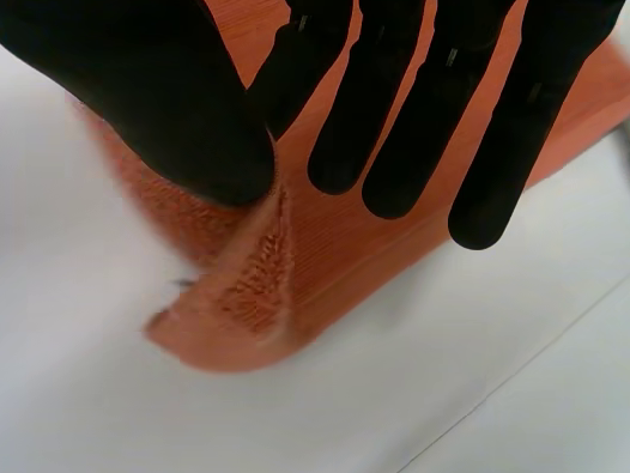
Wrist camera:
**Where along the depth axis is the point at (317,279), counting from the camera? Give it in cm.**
22.3 centimetres

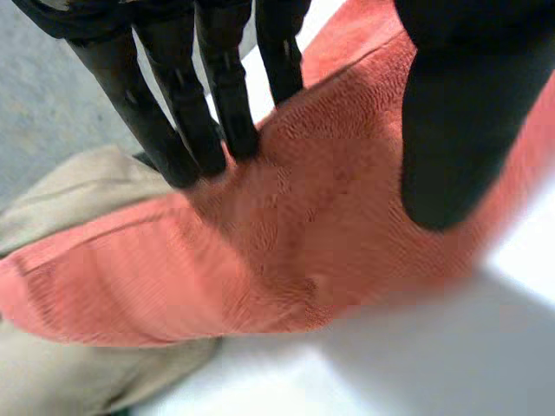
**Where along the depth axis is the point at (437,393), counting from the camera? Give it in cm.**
13.7 centimetres

